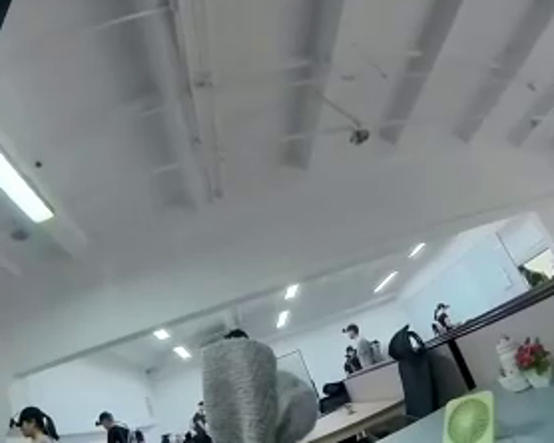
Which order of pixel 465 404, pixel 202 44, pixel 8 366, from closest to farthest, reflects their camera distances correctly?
pixel 465 404 → pixel 202 44 → pixel 8 366

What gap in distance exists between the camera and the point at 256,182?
3693 millimetres

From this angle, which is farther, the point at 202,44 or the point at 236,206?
the point at 236,206

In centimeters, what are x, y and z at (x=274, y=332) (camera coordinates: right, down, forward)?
(-4.8, 196.5, 507.3)

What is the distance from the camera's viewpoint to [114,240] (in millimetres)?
3155

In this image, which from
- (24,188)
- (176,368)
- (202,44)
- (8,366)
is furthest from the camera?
(176,368)

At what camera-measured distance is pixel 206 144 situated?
278.4 cm

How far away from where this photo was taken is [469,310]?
15.871 ft

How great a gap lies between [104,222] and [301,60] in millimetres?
2595

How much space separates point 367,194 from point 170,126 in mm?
2397

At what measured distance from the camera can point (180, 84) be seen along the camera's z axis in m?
2.230

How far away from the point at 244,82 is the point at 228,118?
38.2 cm

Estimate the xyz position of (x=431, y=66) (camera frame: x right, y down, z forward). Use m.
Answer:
(1.717, -1.820, 3.193)

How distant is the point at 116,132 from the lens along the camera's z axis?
244.9 cm

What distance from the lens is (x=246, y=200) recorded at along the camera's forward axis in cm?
354.3

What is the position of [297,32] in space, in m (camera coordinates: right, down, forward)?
(0.185, -1.667, 2.562)

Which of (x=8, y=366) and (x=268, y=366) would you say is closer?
(x=268, y=366)

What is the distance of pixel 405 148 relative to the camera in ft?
13.946

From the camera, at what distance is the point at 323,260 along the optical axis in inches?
126.29

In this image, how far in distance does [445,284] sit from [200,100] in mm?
5406

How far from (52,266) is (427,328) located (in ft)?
20.602

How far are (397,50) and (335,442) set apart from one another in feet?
12.103

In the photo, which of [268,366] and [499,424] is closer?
[268,366]
